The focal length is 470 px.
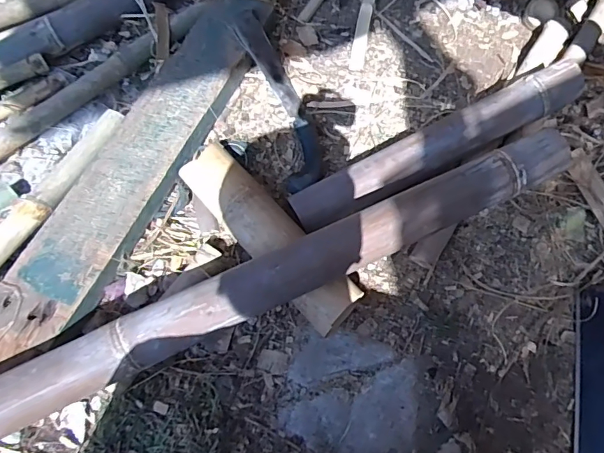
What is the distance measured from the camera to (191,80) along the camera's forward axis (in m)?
0.77

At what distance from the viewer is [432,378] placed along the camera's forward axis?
25.46 inches

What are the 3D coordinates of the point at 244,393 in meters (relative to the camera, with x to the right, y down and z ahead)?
(-0.077, 0.227, 0.665)

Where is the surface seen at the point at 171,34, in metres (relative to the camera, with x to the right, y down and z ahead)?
(-0.238, -0.352, 0.840)

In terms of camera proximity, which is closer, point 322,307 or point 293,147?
point 322,307

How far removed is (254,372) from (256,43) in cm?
53.9

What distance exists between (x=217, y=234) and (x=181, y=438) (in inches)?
11.11

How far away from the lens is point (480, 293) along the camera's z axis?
27.34 inches

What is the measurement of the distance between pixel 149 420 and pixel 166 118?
43.8cm

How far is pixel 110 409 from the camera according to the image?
2.100ft

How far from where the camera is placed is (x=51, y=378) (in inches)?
21.10

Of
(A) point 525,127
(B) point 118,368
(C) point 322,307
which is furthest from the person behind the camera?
(A) point 525,127

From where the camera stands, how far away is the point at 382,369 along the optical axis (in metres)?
0.65

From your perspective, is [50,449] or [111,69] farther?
[111,69]

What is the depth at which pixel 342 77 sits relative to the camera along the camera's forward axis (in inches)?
33.39

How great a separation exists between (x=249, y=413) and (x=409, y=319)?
0.839ft

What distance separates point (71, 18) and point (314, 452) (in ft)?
2.78

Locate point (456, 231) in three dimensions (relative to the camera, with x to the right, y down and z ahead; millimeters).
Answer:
(245, 7, 731)

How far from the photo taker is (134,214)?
2.246ft

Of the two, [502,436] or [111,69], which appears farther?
[111,69]

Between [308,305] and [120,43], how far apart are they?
0.67 m

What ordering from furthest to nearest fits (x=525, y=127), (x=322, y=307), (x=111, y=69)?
(x=111, y=69)
(x=525, y=127)
(x=322, y=307)

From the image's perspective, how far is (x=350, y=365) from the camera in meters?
0.66
